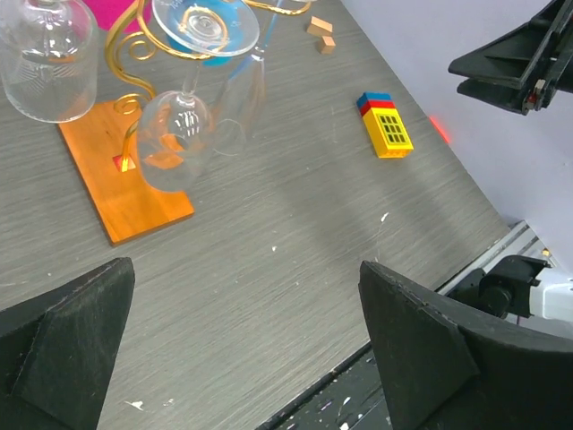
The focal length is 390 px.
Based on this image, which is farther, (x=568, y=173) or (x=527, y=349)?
(x=568, y=173)

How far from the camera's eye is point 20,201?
46.5cm

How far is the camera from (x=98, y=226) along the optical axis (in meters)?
0.495

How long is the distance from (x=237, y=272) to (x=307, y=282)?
0.112m

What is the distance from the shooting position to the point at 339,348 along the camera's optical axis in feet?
1.878

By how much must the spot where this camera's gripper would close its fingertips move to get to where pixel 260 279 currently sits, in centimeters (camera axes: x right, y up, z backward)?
(-2.3, -7.6, -41.4)

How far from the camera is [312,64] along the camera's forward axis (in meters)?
0.809

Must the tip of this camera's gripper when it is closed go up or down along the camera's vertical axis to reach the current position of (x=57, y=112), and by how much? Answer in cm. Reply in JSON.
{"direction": "up", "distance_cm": 9.8}

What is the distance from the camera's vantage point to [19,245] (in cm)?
44.4

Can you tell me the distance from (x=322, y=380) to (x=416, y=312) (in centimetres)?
49.0

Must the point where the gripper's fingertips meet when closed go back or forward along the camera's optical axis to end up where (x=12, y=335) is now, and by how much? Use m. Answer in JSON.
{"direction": "back", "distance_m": 0.079}

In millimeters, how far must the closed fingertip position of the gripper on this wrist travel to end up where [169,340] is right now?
379

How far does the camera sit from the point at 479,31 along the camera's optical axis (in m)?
0.788

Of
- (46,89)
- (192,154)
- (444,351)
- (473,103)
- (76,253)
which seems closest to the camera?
(444,351)

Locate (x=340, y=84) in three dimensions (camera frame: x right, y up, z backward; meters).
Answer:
(0.111, 0.273, -0.821)

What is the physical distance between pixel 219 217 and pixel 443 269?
0.420m

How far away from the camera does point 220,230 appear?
56.8 cm

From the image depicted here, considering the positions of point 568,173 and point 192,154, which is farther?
point 568,173

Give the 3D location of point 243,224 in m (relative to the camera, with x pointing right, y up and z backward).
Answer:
(-0.066, -0.014, -0.588)

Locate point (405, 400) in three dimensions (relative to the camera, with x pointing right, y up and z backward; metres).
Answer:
(0.032, -0.050, -0.107)

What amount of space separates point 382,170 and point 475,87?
28.9 cm

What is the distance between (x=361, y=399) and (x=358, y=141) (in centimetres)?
46.1

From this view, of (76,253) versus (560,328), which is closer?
(76,253)

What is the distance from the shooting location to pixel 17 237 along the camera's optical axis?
17.59 inches

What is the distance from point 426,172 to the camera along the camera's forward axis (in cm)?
81.5

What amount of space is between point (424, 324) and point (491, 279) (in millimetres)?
578

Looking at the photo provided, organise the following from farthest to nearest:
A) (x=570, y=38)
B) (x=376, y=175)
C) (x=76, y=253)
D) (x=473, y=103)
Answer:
(x=473, y=103) → (x=376, y=175) → (x=76, y=253) → (x=570, y=38)
